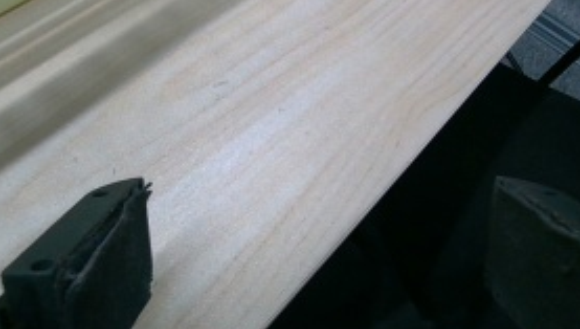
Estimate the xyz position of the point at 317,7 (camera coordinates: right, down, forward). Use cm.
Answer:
(1.0, -5.6, 16.2)

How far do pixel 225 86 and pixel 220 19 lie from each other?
0.027 metres

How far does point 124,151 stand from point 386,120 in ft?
0.259

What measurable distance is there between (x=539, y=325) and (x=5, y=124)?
0.134 meters

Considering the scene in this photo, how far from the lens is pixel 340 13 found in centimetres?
16.2

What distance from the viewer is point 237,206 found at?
12.2cm

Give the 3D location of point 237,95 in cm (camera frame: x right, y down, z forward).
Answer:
(-1.6, -2.1, 13.9)

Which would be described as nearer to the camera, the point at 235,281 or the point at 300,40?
the point at 235,281

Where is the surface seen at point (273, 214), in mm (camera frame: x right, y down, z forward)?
(-5, 14, 123)

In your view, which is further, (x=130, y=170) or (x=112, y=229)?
(x=130, y=170)

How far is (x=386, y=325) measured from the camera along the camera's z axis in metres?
0.228

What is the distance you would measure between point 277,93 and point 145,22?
0.049m

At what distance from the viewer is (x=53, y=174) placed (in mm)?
117

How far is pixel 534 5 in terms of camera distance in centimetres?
18.3

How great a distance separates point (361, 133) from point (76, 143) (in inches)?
3.22

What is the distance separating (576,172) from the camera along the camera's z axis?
27.8 centimetres

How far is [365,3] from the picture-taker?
0.167 metres

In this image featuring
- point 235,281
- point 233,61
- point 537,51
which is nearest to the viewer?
point 235,281

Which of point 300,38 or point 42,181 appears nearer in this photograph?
point 42,181

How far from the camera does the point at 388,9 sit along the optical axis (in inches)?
6.60

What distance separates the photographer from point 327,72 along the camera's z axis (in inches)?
5.87

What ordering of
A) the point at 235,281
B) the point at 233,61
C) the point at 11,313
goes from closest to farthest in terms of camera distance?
the point at 11,313, the point at 235,281, the point at 233,61

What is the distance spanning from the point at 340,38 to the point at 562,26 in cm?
148.1
